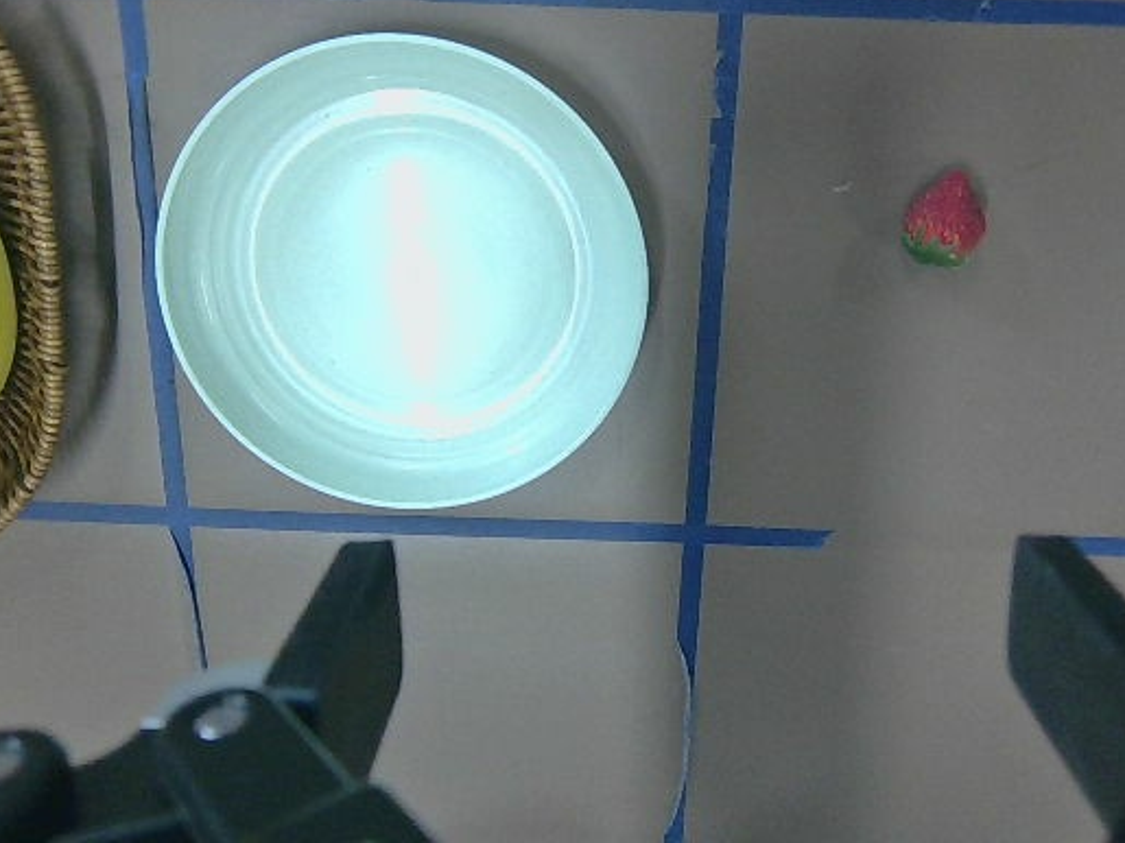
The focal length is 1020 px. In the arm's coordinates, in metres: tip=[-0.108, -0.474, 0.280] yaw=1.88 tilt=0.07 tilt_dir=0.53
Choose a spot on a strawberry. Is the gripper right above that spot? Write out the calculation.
Strawberry: pixel (944, 226)
Where the gripper would land: (659, 226)
Error right in the picture ≈ 0.111 m
Error up in the picture ≈ 0.003 m
Picture right, in the arm's axes = (cos(yaw), sin(yaw)) = (cos(1.88), sin(1.88)) = (-0.304, 0.953)
Picture up, in the arm's axes = (-sin(yaw), cos(yaw)) = (-0.953, -0.304)
Move = error right × picture right + error up × picture up = 0.111 × (-0.304, 0.953) + 0.003 × (-0.953, -0.304) = (-0.037, 0.105) m
Goal = tip + move = (-0.108, -0.474) + (-0.037, 0.105) = (-0.145, -0.369) m
Length of the move = √((-0.037)² + 0.105²) = 0.111 m
Lined up (within 0.02 m)? 0.111 ≥ 0.02, so no
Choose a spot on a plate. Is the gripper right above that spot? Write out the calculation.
Plate: pixel (400, 247)
Where the gripper would land: (659, 226)
Error right in the picture ≈ -0.107 m
Error up in the picture ≈ -0.006 m
Picture right, in the arm's axes = (cos(yaw), sin(yaw)) = (cos(1.88), sin(1.88)) = (-0.304, 0.953)
Picture up, in the arm's axes = (-sin(yaw), cos(yaw)) = (-0.953, -0.304)
Move = error right × picture right + error up × picture up = -0.107 × (-0.304, 0.953) + (-0.006) × (-0.953, -0.304) = (0.038, -0.100) m
Goal = tip + move = (-0.108, -0.474) + (0.038, -0.100) = (-0.070, -0.574) m
Length of the move = √(0.038² + (-0.100)²) = 0.107 m
Lined up (within 0.02 m)? 0.107 ≥ 0.02, so no
